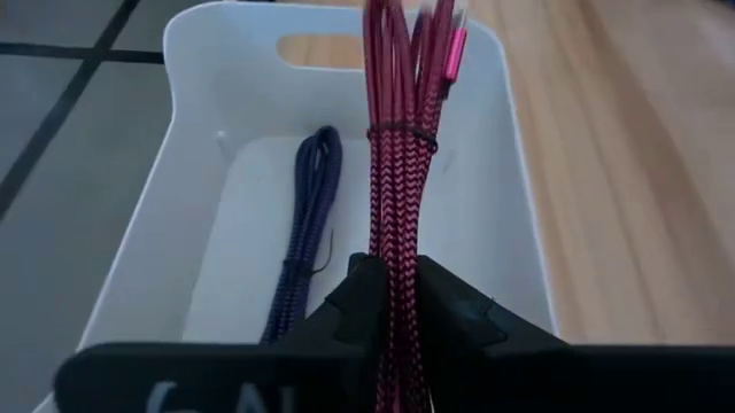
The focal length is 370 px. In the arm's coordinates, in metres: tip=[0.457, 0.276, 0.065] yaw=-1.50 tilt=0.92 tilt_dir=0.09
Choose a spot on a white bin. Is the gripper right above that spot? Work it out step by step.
White bin: pixel (192, 277)
Going straight down, the gripper lands at: (404, 274)
Error right in the image ≈ -0.091 m
Error up in the image ≈ 0.020 m
Image right, in the arm's axes = (cos(yaw), sin(yaw)) = (cos(-1.50), sin(-1.50)) = (0.071, -0.997)
Image up, in the arm's axes = (-sin(yaw), cos(yaw)) = (0.997, 0.071)
Move = error right × image right + error up × image up = -0.091 × (0.071, -0.997) + 0.020 × (0.997, 0.071) = (0.013, 0.092) m
Target = tip + move = (0.457, 0.276) + (0.013, 0.092) = (0.470, 0.368) m
Distance to move = √(0.013² + 0.092²) = 0.093 m
Lined up (within 0.02 m)? 0.093 ≥ 0.02, so no
